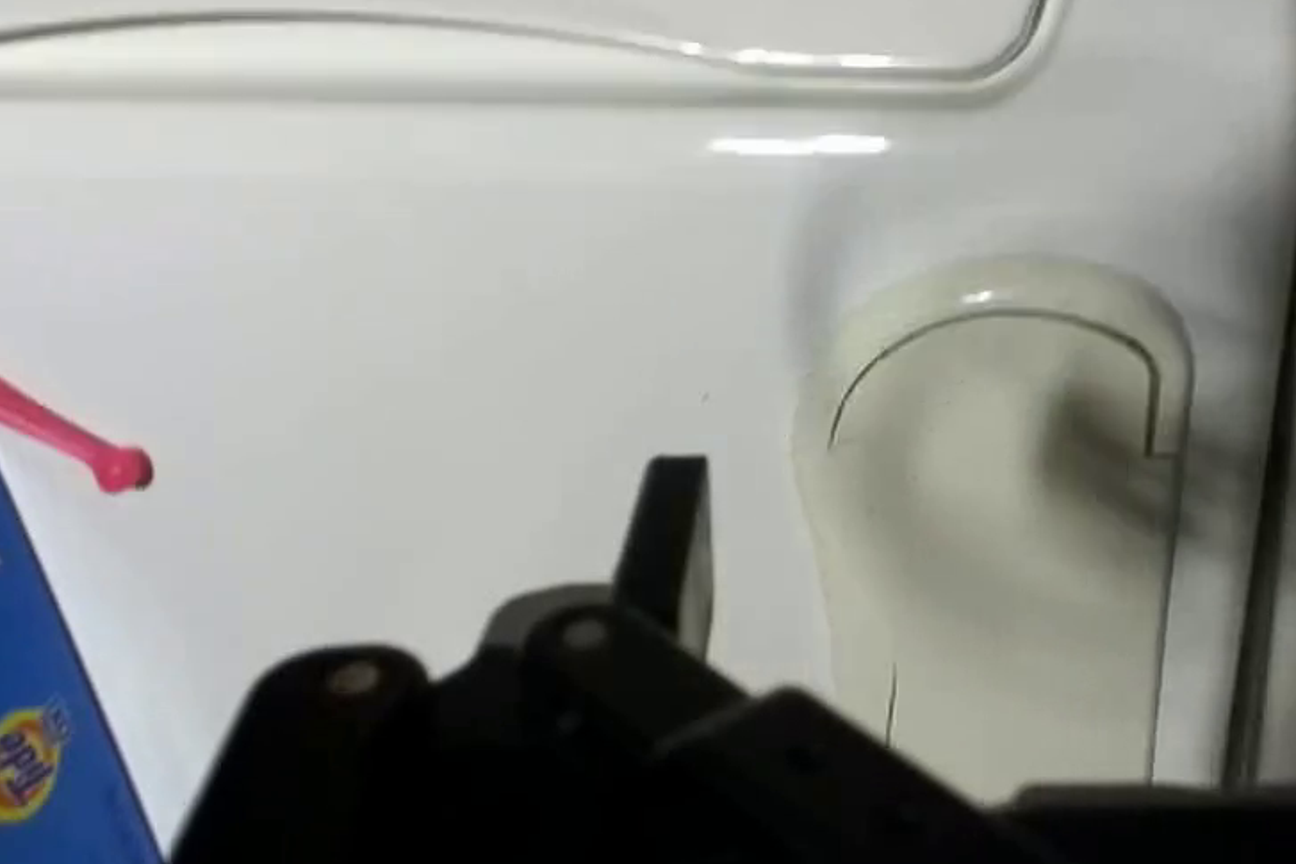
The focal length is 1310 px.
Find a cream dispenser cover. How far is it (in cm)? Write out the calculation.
Pixel: (1000, 585)
Opposite edges: (803, 509), (1173, 541)
Span in pixels = √((1173 - 803)² + (541 - 509)²) = 371 px
True span ≈ 13.1 cm
Depth = focal length · true span / span in pixels = 1310 · 13.1 / 371 = 46.3 cm
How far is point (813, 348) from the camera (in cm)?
45.3
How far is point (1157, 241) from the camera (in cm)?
42.5
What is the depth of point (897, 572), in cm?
48.2
